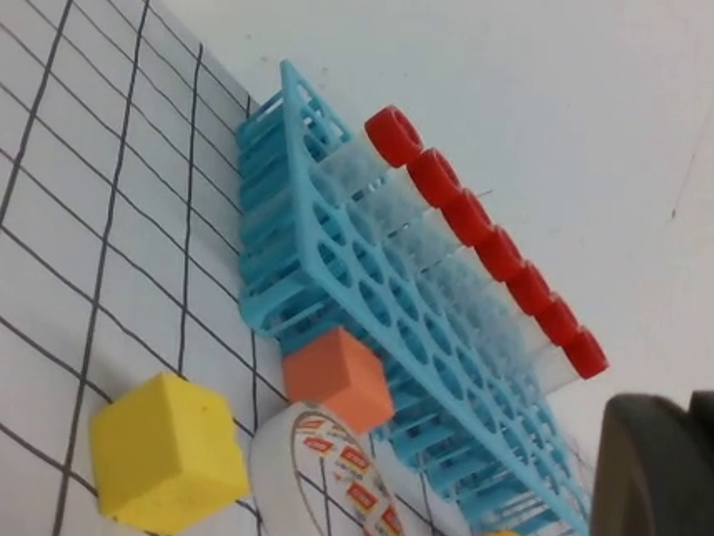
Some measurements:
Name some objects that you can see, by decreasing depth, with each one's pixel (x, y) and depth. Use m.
- test tube with red cap: [583, 358]; 0.582 m
- test tube with red cap: [463, 275]; 0.552 m
- test tube with red cap: [463, 222]; 0.523 m
- test tube with red cap: [428, 180]; 0.508 m
- test tube with red cap: [388, 142]; 0.499 m
- orange block: [337, 372]; 0.460 m
- yellow block: [167, 455]; 0.299 m

